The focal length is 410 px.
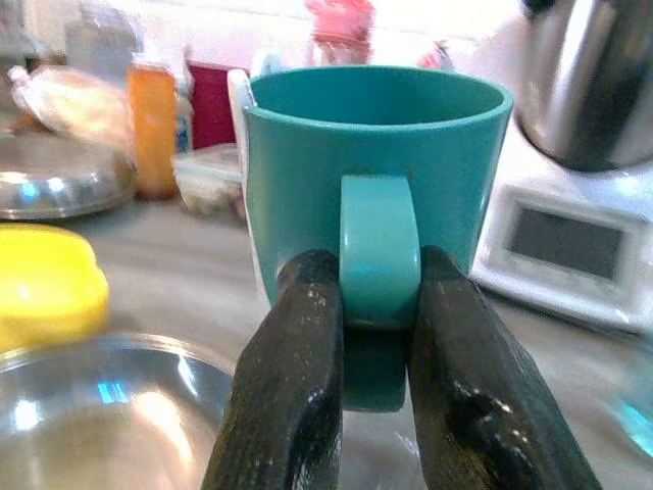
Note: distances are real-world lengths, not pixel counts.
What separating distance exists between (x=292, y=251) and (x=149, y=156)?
43.8cm

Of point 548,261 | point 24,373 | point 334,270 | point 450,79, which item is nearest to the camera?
point 334,270

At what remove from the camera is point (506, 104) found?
0.354ft

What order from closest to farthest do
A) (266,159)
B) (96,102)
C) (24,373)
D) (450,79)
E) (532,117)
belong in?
(266,159) → (450,79) → (24,373) → (532,117) → (96,102)

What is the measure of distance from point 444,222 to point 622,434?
0.234 m

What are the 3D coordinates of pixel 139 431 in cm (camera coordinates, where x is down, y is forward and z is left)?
(8.9, 19.2, 8.8)

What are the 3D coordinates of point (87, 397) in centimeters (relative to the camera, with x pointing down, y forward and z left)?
(7.8, 20.3, 11.9)

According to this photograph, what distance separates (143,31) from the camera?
2.469 feet

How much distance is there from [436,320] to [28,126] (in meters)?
0.599

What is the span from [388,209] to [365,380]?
0.035 m

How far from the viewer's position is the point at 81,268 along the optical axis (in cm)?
25.5

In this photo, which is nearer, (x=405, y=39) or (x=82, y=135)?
(x=82, y=135)

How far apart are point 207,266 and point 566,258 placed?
0.320 meters

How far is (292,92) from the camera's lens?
15.6cm

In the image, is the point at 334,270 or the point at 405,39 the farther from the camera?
the point at 405,39

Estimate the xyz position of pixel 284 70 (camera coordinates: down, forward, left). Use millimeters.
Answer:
(-61, 151, 16)

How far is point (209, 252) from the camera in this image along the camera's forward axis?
40.5 cm

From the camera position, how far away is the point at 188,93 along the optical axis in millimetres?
643

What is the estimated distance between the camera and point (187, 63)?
0.645 meters

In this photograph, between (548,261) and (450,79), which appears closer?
(450,79)

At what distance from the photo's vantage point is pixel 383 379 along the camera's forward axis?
3.35 inches

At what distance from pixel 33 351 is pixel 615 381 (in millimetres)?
367

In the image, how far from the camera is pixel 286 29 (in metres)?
0.693
